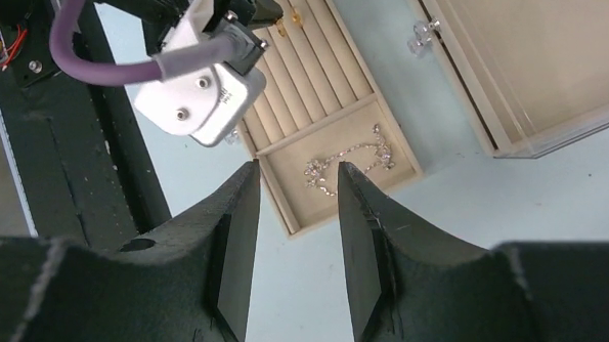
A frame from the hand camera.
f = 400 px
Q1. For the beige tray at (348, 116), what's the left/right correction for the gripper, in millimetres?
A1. 45 millimetres right

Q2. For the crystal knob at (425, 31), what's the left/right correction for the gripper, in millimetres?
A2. 100 millimetres right

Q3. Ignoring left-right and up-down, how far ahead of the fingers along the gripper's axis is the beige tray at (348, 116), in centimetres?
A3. 16 centimetres

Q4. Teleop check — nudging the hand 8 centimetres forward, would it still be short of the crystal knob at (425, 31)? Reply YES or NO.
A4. YES

